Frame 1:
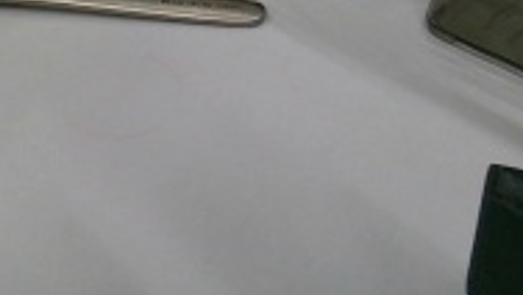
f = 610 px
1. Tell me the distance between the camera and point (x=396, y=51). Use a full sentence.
In camera coordinates, point (x=396, y=51) has a depth of 21.1 centimeters.
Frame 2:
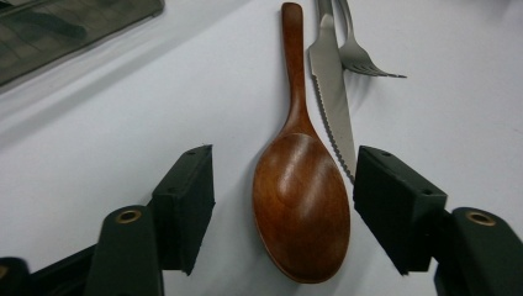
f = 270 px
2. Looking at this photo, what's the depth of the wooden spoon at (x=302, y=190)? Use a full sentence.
The wooden spoon at (x=302, y=190) lies at roughly 9.3 centimeters from the camera.
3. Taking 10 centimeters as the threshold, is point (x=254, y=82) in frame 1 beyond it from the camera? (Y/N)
Y
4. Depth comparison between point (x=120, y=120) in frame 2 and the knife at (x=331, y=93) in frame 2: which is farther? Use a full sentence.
Of point (x=120, y=120) in frame 2 and the knife at (x=331, y=93) in frame 2, the one sitting further away is the knife at (x=331, y=93) in frame 2.
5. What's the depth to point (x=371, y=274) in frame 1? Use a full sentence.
The depth of point (x=371, y=274) in frame 1 is 15.3 centimeters.
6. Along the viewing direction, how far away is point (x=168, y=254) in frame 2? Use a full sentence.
The distance between the camera and point (x=168, y=254) in frame 2 comes out to 6.8 centimeters.
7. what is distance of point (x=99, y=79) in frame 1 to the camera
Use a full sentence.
Seen from the camera, point (x=99, y=79) in frame 1 lies at a depth of 19.6 centimeters.
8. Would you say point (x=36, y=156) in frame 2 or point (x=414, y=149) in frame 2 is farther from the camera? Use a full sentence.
Between point (x=414, y=149) in frame 2 and point (x=36, y=156) in frame 2, the one that lies farther from the camera is point (x=414, y=149) in frame 2.
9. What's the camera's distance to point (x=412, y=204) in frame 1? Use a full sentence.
The z-distance from the camera to point (x=412, y=204) in frame 1 is 16.8 centimeters.
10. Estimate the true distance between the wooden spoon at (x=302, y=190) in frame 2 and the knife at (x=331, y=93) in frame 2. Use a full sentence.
A straight line from the wooden spoon at (x=302, y=190) in frame 2 to the knife at (x=331, y=93) in frame 2 would be 8.6 centimeters long.
